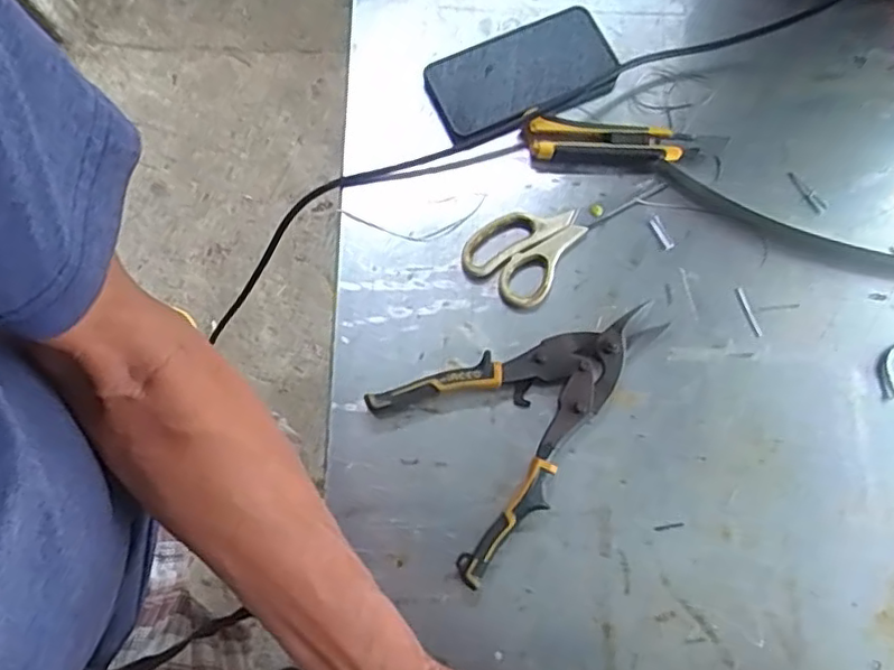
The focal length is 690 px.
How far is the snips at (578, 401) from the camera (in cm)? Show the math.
Edges: (643, 305), (471, 588)
Real size across the view ≈ 25.5 cm
Size in pixels = √((643 − 471)² + (588 − 305)²) = 331 px
Distance from the camera = focal length × real size / size in pixels = 690 × 25.5 / 331 = 53.2 cm
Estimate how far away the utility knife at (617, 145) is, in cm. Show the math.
Edges: (522, 140), (692, 140)
Real size across the view ≈ 14.6 cm
Size in pixels = 692 − 522 = 170 px
Distance from the camera = focal length × real size / size in pixels = 690 × 14.6 / 170 = 59.3 cm
